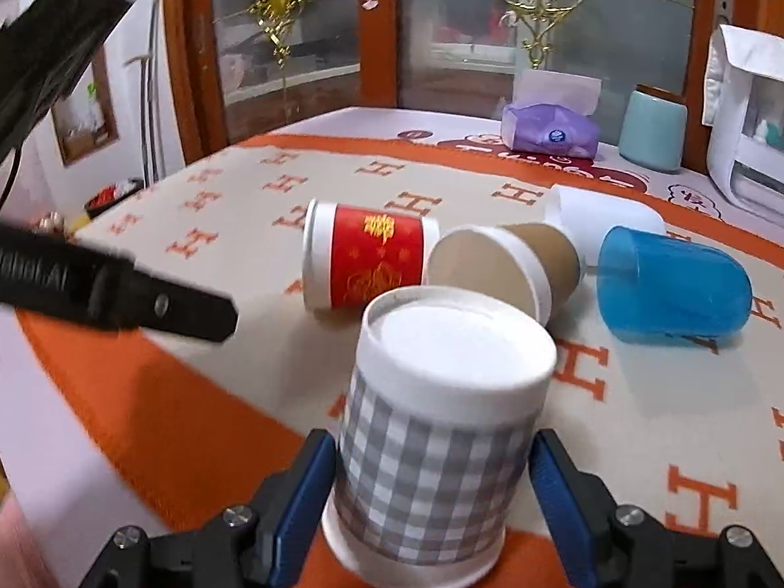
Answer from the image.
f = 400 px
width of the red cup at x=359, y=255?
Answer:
~6.8 centimeters
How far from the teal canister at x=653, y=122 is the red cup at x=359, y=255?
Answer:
~55.4 centimeters
